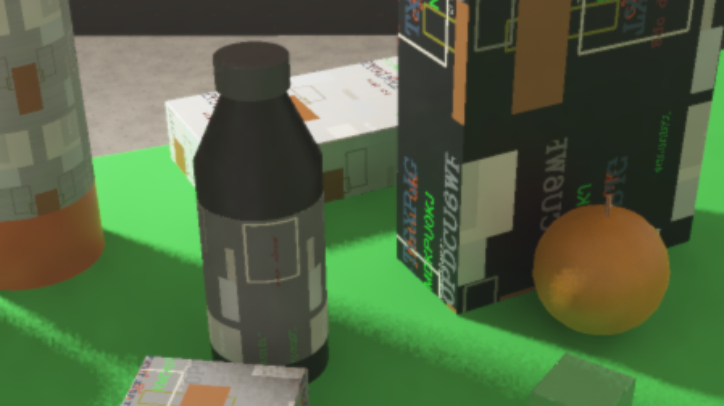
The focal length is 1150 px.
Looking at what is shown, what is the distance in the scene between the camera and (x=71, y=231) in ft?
1.91

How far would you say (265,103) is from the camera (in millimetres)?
454

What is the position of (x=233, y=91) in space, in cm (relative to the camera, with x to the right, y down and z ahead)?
(-5.0, -4.3, 44.9)

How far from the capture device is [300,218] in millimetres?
469

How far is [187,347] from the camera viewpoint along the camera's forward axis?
53.6 cm

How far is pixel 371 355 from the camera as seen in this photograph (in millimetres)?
529

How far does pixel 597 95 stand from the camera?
536 millimetres

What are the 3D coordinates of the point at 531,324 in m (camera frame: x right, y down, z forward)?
(0.081, 0.058, 0.549)

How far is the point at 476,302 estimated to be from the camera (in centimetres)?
55.8

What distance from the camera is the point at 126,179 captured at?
68.4cm

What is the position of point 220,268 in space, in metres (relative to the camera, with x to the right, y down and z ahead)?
(-0.059, 0.027, 0.479)

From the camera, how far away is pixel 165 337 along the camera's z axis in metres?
0.54
